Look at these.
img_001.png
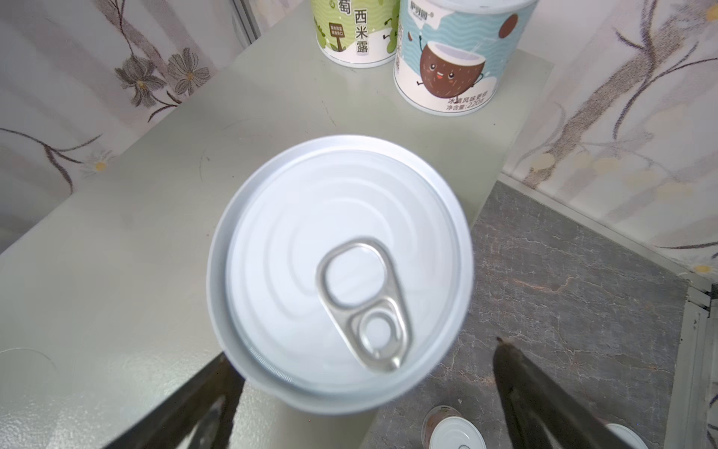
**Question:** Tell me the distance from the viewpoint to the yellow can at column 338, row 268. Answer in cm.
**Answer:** around 7.8cm

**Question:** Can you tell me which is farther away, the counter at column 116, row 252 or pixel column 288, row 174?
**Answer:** the counter at column 116, row 252

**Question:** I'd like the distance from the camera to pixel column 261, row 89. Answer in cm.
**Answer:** around 18.6cm

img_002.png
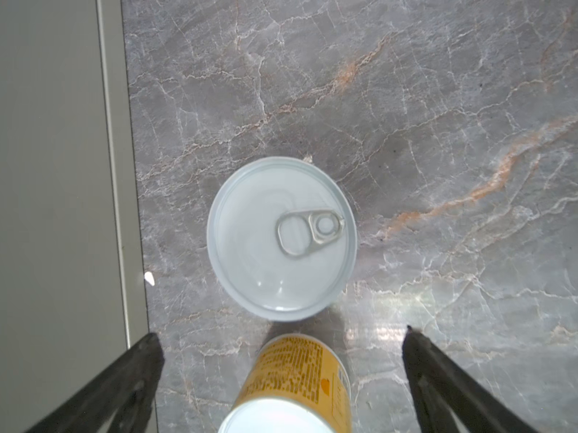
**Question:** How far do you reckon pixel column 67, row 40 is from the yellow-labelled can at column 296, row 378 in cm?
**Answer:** around 24.9cm

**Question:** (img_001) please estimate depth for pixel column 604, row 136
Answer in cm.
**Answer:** around 42.5cm

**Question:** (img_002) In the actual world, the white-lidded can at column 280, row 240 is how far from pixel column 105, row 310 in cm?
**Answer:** around 15.1cm

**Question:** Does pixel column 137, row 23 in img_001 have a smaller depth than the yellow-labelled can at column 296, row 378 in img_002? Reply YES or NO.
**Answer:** NO

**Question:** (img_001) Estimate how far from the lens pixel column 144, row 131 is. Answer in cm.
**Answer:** around 62.4cm

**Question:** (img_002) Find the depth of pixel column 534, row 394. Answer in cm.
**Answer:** around 16.1cm

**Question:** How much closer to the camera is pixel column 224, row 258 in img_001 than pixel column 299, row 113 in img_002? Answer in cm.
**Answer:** 9.7cm

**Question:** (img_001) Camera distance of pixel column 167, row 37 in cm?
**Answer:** around 57.5cm

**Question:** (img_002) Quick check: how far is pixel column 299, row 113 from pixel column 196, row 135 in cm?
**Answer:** around 8.3cm

